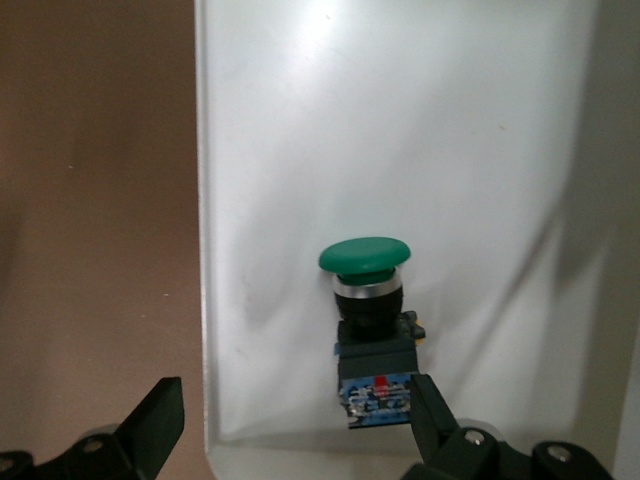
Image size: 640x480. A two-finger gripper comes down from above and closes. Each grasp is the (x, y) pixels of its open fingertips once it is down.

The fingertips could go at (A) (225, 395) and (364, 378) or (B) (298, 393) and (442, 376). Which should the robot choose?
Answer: B

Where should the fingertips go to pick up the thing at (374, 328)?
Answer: [[292, 362], [447, 282]]

